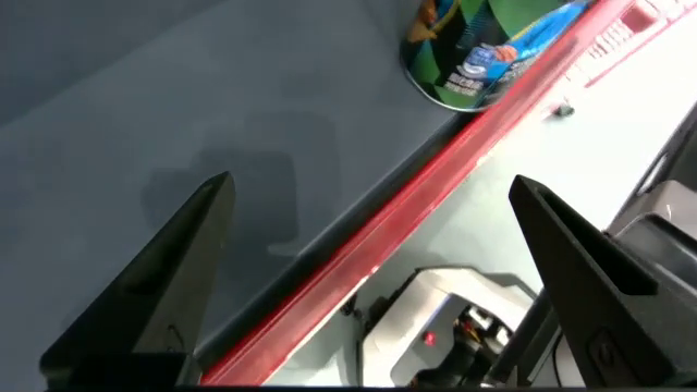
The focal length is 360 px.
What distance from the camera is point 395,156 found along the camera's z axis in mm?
186

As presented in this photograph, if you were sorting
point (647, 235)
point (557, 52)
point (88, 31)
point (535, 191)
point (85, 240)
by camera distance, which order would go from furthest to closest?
point (647, 235) → point (557, 52) → point (88, 31) → point (85, 240) → point (535, 191)

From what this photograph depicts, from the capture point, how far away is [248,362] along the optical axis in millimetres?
154

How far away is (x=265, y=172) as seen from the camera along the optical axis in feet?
0.575

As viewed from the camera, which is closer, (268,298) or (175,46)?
(268,298)

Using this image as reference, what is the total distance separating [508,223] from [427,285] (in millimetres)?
513

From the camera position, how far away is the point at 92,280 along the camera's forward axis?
0.151 metres

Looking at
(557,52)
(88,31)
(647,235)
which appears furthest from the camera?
(647,235)

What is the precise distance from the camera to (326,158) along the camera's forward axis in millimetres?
181

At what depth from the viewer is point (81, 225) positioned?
0.516 feet

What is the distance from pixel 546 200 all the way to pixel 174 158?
16.0 centimetres

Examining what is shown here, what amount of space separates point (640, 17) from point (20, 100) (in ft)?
2.525

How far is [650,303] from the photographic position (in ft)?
0.262

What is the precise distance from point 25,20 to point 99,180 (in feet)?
0.333

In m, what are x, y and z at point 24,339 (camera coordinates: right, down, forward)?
(-0.128, 0.054, 0.141)

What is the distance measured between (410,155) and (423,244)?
1019 millimetres

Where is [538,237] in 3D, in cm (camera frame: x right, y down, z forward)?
(6.0, 1.1, 11.3)

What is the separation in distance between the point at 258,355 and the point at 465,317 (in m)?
0.855

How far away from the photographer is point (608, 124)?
1395 millimetres

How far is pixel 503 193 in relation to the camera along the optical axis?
125.8 cm

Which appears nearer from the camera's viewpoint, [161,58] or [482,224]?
[161,58]

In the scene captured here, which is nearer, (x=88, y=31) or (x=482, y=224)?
(x=88, y=31)

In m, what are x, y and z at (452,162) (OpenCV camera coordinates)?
(0.059, -0.023, 0.203)
